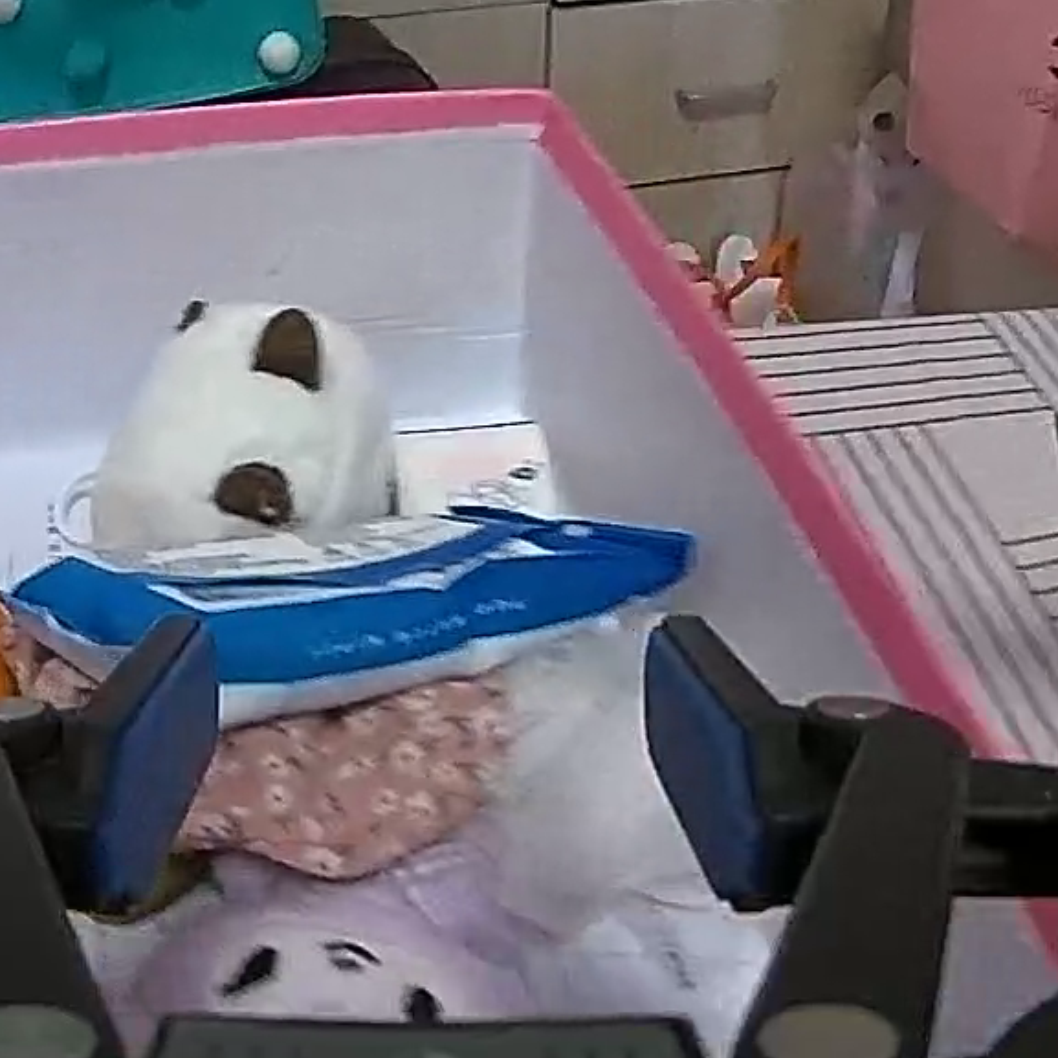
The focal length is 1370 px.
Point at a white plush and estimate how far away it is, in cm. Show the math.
Position in the image: (246, 415)
Opposite edges: (115, 431), (387, 410)
Span in the image = sqrt((387 - 115)^2 + (431 - 410)^2) = 273 px
Physical span: about 6.7 cm
Depth = focal length * physical span / span in the image = 1370 * 6.7 / 273 = 33.6 cm
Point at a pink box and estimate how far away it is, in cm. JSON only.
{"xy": [200, 121], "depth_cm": 35.8}
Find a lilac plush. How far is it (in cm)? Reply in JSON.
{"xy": [329, 965], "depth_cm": 22.6}
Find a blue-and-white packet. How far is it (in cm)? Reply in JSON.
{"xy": [384, 607], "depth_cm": 24.9}
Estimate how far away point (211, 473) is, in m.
0.31
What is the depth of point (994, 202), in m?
0.96
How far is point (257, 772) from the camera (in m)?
0.24
